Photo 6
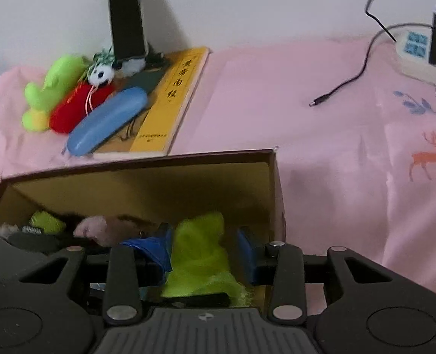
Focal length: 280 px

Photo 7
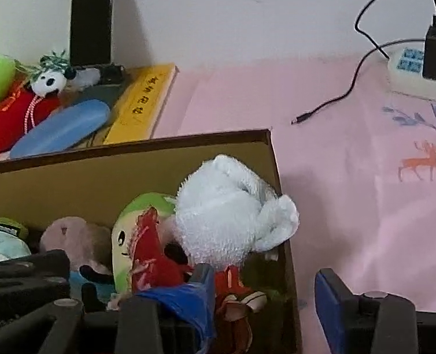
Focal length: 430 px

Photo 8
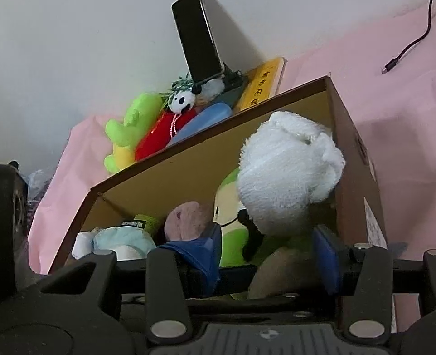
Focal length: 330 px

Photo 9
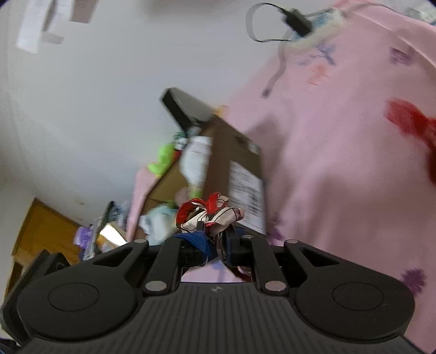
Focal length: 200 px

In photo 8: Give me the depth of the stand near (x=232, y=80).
That's 60.8 cm.
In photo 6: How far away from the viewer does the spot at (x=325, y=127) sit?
31.0 cm.
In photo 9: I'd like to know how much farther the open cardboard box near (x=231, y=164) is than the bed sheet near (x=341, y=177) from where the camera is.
That's about 9.2 cm.
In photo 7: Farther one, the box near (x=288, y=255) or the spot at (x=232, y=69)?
I'd go with the spot at (x=232, y=69).
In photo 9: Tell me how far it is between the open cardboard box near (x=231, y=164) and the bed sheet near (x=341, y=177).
roughly 14.9 cm
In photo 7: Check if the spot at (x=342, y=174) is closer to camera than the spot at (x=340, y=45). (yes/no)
Yes
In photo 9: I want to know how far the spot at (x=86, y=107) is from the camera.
It's about 72.3 cm away.
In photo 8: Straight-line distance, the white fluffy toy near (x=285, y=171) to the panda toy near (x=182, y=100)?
Roughly 44.3 cm.
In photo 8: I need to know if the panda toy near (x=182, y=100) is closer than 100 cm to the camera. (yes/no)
Yes
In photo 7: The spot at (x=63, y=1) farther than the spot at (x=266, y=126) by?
It's 7.9 cm deeper.
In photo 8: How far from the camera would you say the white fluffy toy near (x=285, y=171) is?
It's 18.8 cm away.
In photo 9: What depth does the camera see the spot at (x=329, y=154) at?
22.2 cm, roughly.
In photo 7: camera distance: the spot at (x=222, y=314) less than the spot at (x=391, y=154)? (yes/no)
Yes
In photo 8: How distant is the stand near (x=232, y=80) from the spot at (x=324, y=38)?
~18.5 cm
